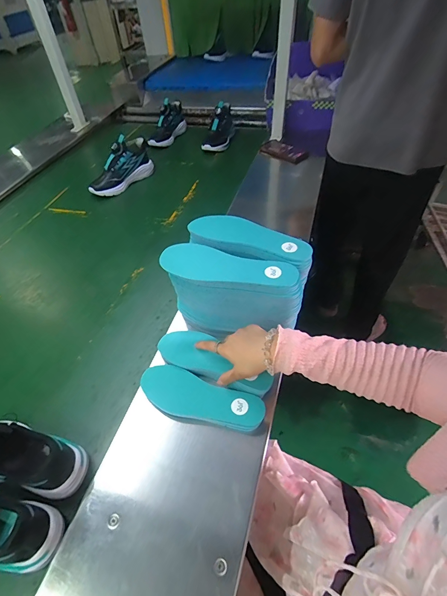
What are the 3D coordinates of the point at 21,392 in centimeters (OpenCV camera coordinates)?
(-38.5, 18.0, 57.8)

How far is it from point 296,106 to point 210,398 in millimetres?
1073

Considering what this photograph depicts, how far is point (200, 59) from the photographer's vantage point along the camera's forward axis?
5.562 feet

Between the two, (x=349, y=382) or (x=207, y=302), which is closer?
(x=349, y=382)

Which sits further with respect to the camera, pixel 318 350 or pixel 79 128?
pixel 79 128

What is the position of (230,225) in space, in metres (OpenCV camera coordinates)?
(0.011, -0.138, 0.606)

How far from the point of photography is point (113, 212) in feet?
3.296

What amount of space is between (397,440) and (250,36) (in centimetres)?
177.8

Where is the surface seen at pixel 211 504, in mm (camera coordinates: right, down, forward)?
(-18, 290, 433)

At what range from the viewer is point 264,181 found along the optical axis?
3.995 ft

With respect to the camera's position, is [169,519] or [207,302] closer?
[169,519]

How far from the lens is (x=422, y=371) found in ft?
1.343

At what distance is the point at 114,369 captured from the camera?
0.613m

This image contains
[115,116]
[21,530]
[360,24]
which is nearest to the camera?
[21,530]

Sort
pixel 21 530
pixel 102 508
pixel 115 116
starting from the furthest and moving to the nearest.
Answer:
pixel 115 116
pixel 102 508
pixel 21 530

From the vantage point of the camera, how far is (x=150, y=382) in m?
0.539

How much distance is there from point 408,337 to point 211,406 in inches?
48.94

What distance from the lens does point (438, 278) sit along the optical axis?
1.607 meters

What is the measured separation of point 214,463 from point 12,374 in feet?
1.447

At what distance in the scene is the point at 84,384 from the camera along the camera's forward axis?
23.35 inches

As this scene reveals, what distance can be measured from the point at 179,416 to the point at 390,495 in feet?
2.977

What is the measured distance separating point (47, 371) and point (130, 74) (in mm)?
2178

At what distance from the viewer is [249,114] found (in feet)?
4.667
